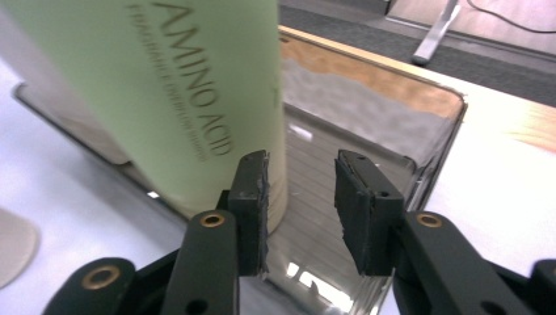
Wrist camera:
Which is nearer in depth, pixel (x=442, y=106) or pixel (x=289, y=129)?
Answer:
Pixel (x=442, y=106).
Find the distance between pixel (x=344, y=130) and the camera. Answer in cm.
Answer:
~25.2 cm.
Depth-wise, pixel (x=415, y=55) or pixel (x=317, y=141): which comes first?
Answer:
Pixel (x=317, y=141).
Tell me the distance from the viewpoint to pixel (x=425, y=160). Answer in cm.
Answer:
~20.9 cm.
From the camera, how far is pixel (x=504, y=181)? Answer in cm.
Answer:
~21.7 cm.
